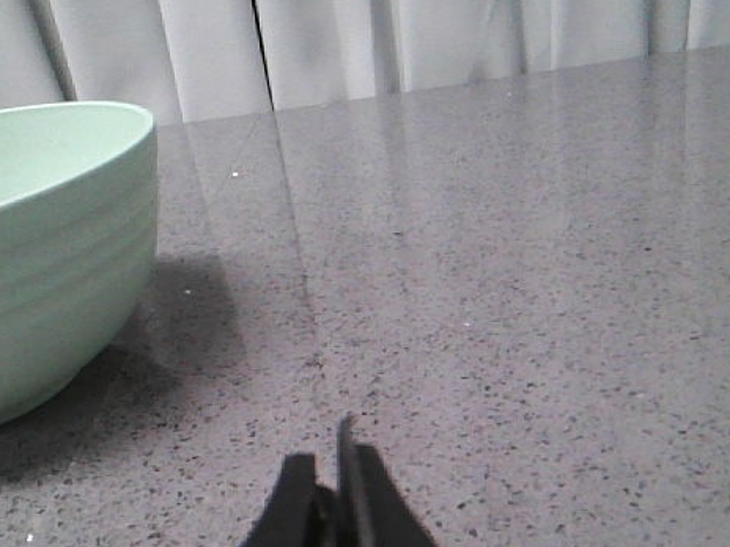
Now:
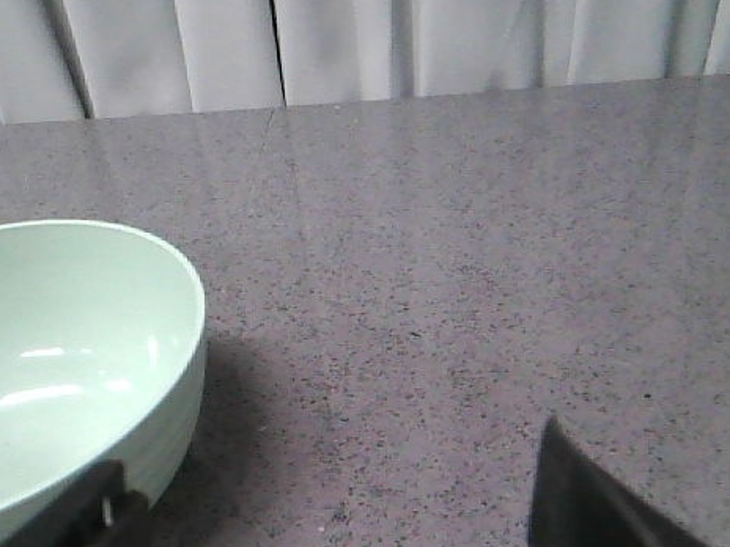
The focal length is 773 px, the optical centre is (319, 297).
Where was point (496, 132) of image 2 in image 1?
[481, 105]
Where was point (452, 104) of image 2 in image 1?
[437, 94]
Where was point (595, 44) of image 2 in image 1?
[574, 27]
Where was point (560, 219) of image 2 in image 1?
[548, 148]
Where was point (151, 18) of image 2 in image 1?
[140, 32]
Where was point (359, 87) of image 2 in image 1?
[345, 87]
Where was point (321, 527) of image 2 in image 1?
[291, 373]
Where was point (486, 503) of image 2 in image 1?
[474, 339]
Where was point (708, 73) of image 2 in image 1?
[691, 47]
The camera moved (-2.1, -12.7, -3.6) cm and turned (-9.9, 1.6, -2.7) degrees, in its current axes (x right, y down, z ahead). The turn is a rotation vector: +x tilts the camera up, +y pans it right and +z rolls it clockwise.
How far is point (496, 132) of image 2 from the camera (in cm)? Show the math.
Match in image 1: (481, 105)
Lens distortion: small
Without the rotation = (481, 105) rotated by (9.9, -1.6, 2.7) degrees = (480, -35)
Parallax in y = -35 - 132 = -167 px
Pixels from centre = -35 - 297 = -332 px
Depth = (focal length * move down - pixels from centre * move ahead) / parallax = (773 * (-12.7) - (-332) * (-3.6)) / (-167) = (-9817.1 - 1195.2) / (-167) = -11012.3 / (-167) = 65.9 cm
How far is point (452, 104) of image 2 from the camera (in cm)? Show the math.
Match in image 1: (437, 94)
Lens distortion: small
Without the rotation = (437, 94) rotated by (9.9, -1.6, 2.7) degrees = (435, -50)
Parallax in y = -50 - 104 = -154 px
Pixels from centre = -50 - 297 = -347 px
Depth = (focal length * move down - pixels from centre * move ahead) / parallax = (773 * (-12.7) - (-347) * (-3.6)) / (-154) = (-9817.1 - 1249.2) / (-154) = -11066.3 / (-154) = 71.9 cm
